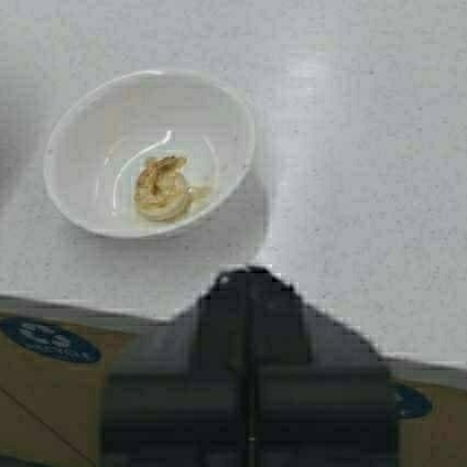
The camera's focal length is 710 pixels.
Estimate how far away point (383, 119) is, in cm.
50.4
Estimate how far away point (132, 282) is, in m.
0.462
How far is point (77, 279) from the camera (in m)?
0.466
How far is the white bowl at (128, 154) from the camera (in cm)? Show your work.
Real size ≈ 13.9 cm
Edge pixels: (45, 154), (252, 154)
Size in the image = 252 - 45 = 207 px
Distance = focal length · real size / size in the image = 710 · 13.9 / 207 = 47.7 cm
